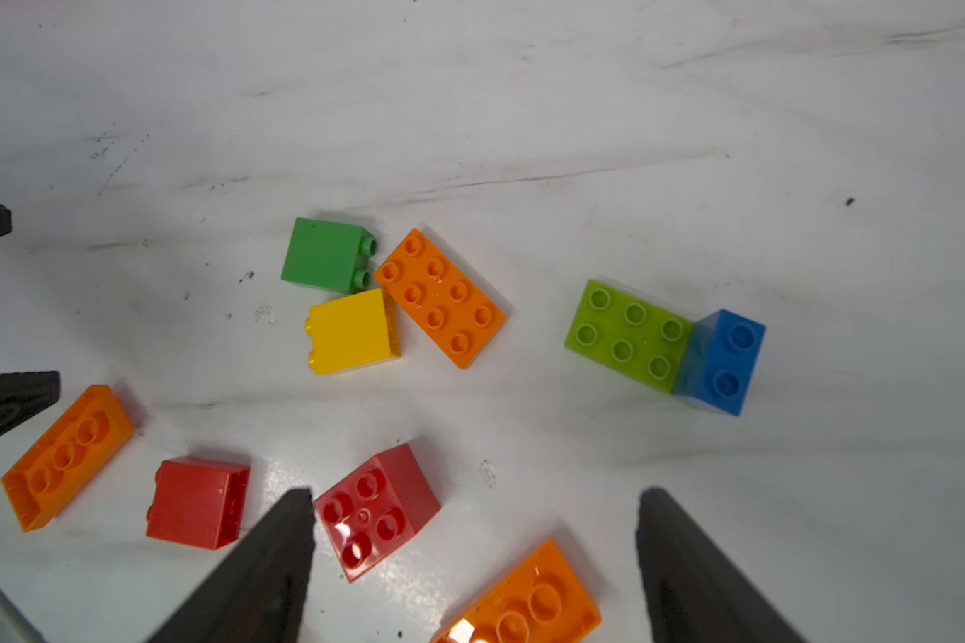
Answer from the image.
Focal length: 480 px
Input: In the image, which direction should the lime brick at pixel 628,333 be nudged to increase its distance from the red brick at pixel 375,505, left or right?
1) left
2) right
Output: 2)
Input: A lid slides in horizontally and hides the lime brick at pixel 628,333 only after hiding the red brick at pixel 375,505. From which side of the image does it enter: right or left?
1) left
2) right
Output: 1)
